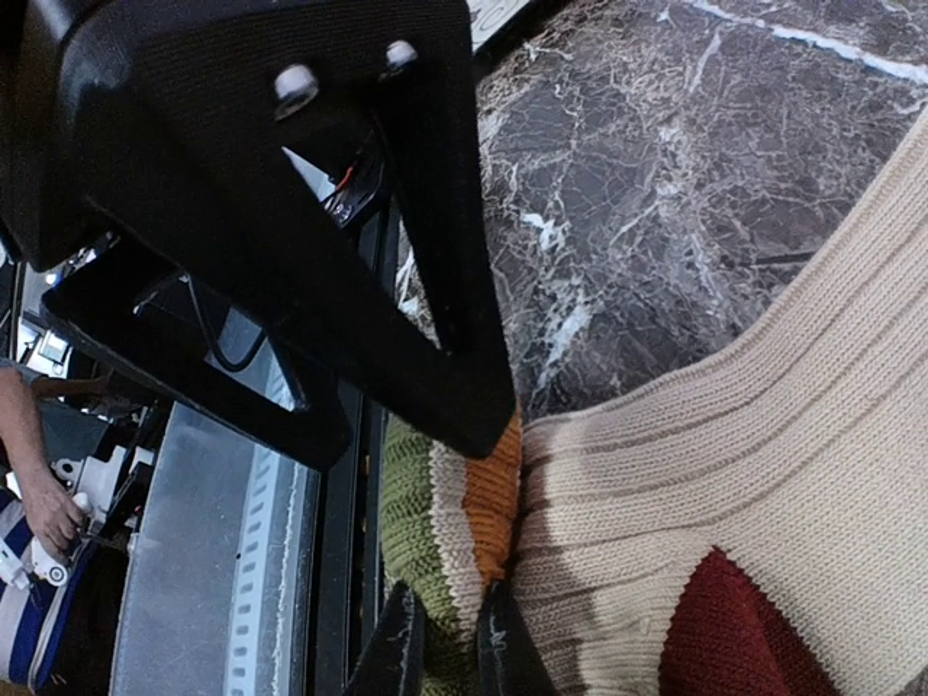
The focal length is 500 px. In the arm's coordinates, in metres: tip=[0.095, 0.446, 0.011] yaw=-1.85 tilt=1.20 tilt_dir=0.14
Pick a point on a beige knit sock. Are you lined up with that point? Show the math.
Beige knit sock: pixel (777, 453)
Where the gripper would land if it went straight down: (452, 601)
Offset right in the picture ≈ 0.065 m
Offset up in the picture ≈ 0.018 m
Picture right, in the arm's axes = (cos(yaw), sin(yaw)) = (cos(-1.85), sin(-1.85)) = (-0.276, -0.961)
Picture up, in the arm's axes = (-sin(yaw), cos(yaw)) = (0.961, -0.276)
Move = offset right · picture right + offset up · picture up = 0.065 · (-0.276, -0.961) + 0.018 · (0.961, -0.276) = (-0.001, -0.067) m
New position = tip + move = (0.095, 0.446) + (-0.001, -0.067) = (0.094, 0.379) m
Distance to move = √((-0.001)² + (-0.067)²) = 0.067 m
Lined up (within 0.02 m)? 0.067 ≥ 0.02, so no
